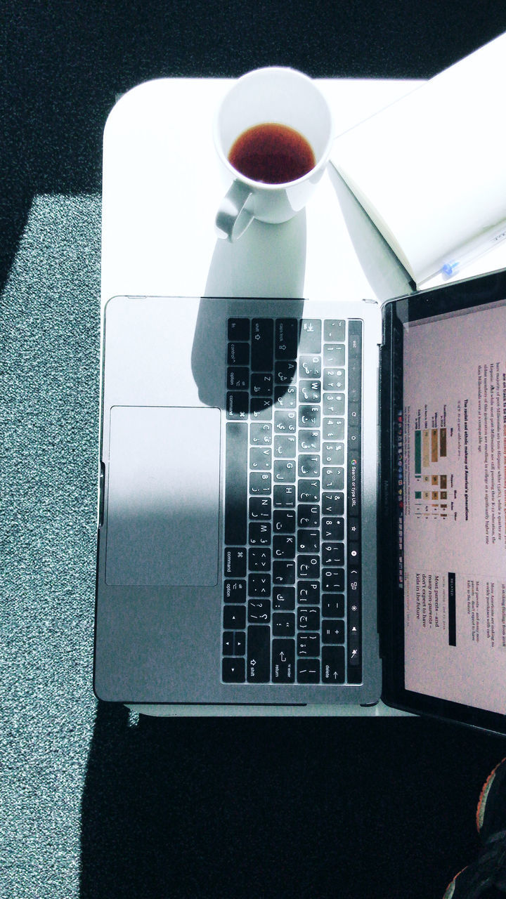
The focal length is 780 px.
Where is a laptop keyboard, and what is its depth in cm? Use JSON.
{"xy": [292, 503], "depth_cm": 58.9}
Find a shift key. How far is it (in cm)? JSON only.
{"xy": [258, 654], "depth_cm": 58.0}
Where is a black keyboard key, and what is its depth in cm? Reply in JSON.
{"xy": [236, 483], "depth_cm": 58.9}
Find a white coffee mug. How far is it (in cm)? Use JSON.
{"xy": [258, 109], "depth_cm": 54.3}
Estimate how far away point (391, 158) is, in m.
0.57
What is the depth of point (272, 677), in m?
0.58
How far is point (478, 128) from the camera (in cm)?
55.5
